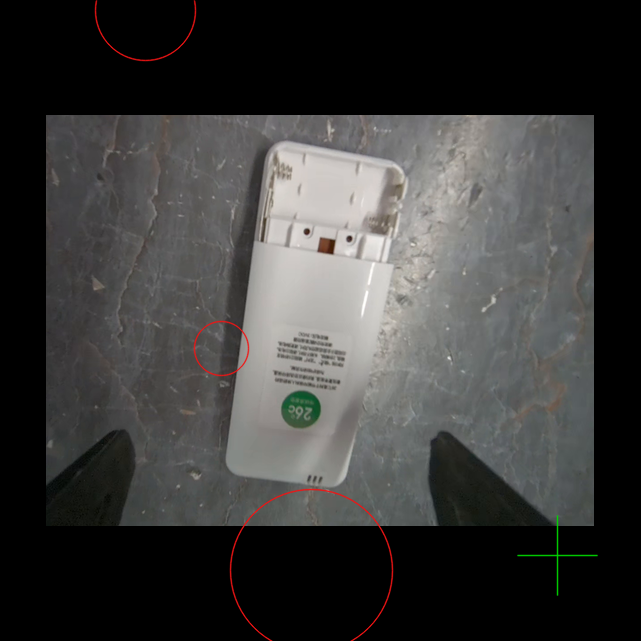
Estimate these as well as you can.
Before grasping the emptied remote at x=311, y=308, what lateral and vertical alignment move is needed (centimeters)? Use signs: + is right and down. +1.4, -2.8
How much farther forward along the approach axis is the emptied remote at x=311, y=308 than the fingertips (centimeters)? 3.5
